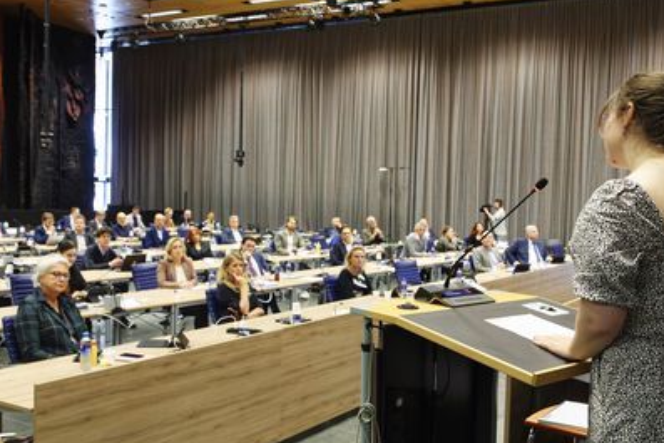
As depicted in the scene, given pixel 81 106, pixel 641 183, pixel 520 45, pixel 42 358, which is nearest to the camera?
pixel 641 183

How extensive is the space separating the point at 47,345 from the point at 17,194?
1583 cm

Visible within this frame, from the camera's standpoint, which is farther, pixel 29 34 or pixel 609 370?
pixel 29 34

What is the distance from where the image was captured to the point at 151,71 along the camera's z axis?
22208mm

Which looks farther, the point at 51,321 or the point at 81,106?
the point at 81,106

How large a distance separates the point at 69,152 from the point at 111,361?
1795 cm

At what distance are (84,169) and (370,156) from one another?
8.11 m

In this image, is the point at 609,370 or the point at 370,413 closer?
the point at 609,370

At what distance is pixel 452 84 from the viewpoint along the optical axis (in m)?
17.6

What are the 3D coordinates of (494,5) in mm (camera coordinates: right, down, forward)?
(3525, -4686, 16894)

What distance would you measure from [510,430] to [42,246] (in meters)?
9.66

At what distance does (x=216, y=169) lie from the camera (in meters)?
21.1

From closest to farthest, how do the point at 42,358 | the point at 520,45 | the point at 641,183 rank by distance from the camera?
the point at 641,183
the point at 42,358
the point at 520,45

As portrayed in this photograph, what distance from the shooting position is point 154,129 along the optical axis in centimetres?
2225

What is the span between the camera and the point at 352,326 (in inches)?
215

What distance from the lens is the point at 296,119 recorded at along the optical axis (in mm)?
19746

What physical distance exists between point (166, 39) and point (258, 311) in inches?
689

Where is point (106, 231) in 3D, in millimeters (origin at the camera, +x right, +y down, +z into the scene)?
(-2873, 130, 9745)

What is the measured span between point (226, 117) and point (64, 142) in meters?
4.31

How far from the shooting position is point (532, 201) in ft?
53.9

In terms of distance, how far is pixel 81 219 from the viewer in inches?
576

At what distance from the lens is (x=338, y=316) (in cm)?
537

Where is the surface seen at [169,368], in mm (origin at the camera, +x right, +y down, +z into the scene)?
(-832, 754, 3905)
